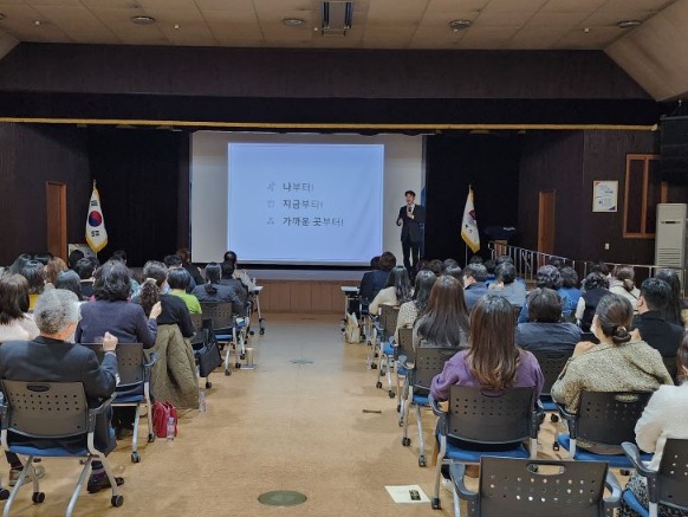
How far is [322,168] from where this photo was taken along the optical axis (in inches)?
529

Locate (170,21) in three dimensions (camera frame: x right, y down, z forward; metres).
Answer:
(-2.34, -3.18, 10.21)

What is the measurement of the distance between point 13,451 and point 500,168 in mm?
13162

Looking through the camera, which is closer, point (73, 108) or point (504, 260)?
point (504, 260)

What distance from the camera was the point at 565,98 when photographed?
1167 cm

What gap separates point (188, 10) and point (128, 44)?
7.02 ft

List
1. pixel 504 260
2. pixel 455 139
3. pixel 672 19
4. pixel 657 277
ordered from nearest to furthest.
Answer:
pixel 657 277 < pixel 504 260 < pixel 672 19 < pixel 455 139

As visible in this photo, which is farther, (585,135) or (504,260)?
(585,135)

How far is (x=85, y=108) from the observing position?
450 inches

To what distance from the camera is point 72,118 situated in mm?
11436

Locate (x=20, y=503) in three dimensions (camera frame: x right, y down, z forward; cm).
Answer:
(-182, 138, 413)

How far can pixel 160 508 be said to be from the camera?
162 inches

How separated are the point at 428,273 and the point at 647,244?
738 cm

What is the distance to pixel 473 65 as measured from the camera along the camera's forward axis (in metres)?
11.6

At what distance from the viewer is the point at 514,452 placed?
12.9 ft

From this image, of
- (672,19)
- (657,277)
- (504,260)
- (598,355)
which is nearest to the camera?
(598,355)

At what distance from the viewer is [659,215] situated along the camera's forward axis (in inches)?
471

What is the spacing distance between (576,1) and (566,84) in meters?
2.46

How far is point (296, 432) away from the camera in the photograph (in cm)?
573

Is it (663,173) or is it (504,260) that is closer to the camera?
(504,260)

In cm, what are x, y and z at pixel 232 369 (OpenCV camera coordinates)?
(-122, 122, 817)

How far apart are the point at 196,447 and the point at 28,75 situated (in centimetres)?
825

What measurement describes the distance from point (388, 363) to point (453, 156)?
907cm
